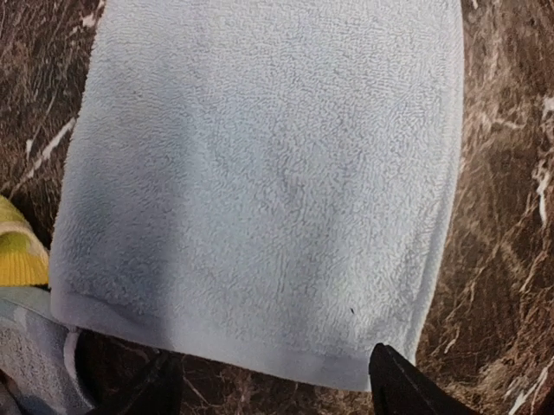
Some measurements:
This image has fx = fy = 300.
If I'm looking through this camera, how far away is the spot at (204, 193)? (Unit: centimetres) 11.6 cm
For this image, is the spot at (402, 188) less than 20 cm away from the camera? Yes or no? yes
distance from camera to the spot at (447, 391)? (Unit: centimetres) 11.7 cm
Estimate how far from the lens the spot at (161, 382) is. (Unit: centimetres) 7.1 cm
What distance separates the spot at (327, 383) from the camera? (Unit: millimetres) 122 mm
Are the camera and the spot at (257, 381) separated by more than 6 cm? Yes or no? yes
